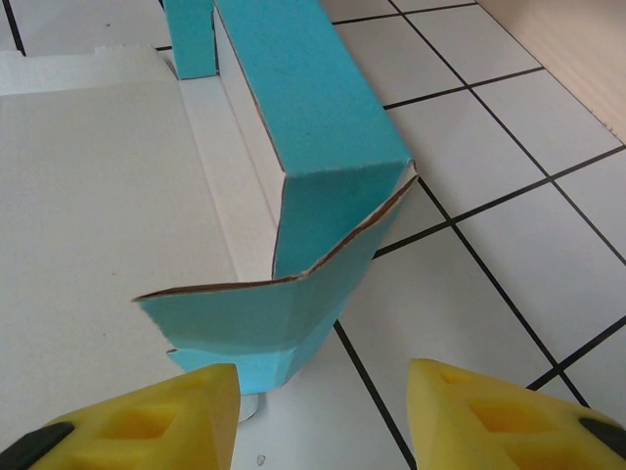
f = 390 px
| the spot at pixel x=385, y=307 compared to the spot at pixel x=175, y=397, nearer | the spot at pixel x=175, y=397 |
| the spot at pixel x=203, y=205 camera range | 21.5 centimetres |
| camera proximity the spot at pixel x=178, y=77 vs the spot at pixel x=216, y=416 | the spot at pixel x=216, y=416 |
| the spot at pixel x=195, y=153/the spot at pixel x=129, y=323 farther from lens | the spot at pixel x=195, y=153 |
| straight-line distance the spot at pixel x=385, y=307 to the spot at pixel x=175, y=397 | 14.8 centimetres |
| real distance the spot at pixel x=216, y=416 to the spot at pixel x=203, y=205 | 15.5 centimetres |
